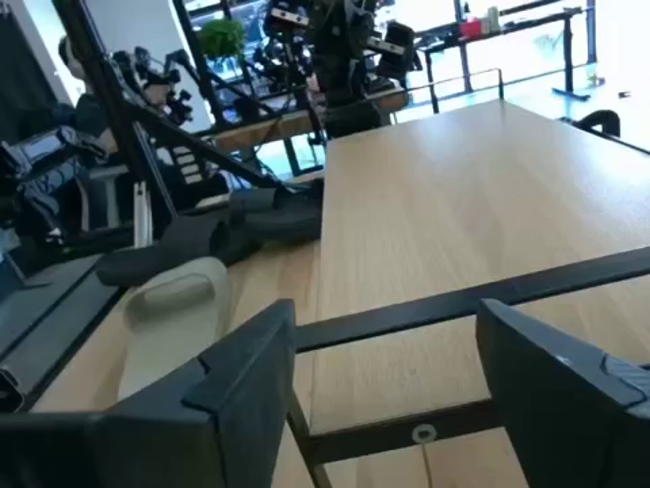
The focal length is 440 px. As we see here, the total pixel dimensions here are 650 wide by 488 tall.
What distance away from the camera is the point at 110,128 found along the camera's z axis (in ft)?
2.426

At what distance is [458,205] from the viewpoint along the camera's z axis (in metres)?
0.258

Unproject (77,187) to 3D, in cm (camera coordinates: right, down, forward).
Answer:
(-46.1, -10.5, 85.8)

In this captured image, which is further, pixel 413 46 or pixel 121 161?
pixel 121 161

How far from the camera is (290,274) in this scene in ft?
1.811

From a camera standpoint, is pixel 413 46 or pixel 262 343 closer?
pixel 262 343

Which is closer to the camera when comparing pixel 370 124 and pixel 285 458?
pixel 285 458

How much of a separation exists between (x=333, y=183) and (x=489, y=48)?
15.966 feet

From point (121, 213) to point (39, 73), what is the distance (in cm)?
329.2

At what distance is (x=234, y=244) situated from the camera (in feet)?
2.108

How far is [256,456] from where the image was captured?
73 millimetres

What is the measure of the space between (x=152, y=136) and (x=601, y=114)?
2.468 feet

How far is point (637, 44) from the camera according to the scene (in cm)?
395.3

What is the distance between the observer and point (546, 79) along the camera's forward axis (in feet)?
14.743

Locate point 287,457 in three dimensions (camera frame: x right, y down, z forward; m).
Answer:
(-0.026, 0.150, 0.314)

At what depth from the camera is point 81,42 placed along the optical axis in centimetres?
68.8

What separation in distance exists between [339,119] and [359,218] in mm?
457

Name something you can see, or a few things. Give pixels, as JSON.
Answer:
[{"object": "top board", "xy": [535, 189]}]
